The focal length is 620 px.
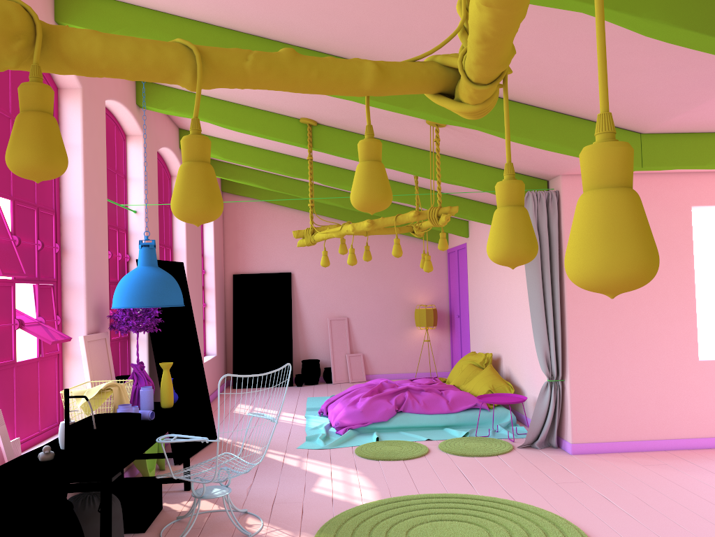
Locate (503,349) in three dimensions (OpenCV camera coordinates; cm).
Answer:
(208, 106, 885)

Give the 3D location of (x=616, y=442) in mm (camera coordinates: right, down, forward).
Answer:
(2708, 1749, 6481)

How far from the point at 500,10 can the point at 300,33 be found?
3886mm

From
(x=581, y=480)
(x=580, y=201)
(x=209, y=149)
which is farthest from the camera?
(x=581, y=480)

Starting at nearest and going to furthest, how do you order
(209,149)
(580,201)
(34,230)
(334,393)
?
(580,201)
(209,149)
(34,230)
(334,393)

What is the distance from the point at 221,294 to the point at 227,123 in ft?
18.7

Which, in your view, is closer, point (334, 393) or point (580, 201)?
point (580, 201)

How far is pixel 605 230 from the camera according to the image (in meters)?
0.68

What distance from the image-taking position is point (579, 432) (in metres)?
6.47

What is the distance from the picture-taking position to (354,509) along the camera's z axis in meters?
4.87

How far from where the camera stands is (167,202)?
880 cm

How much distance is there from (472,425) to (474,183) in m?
3.10

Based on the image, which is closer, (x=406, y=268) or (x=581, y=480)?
(x=581, y=480)

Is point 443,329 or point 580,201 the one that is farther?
point 443,329

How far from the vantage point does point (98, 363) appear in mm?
5139

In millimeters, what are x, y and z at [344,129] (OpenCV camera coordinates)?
(-140, -1590, 6723)

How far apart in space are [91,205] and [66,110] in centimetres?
79

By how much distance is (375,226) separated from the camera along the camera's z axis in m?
5.90

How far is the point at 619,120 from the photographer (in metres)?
4.71

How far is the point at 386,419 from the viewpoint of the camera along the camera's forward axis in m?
7.75

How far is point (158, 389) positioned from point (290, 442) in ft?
5.44

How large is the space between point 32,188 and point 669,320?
616 cm

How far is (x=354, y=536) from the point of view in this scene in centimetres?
433
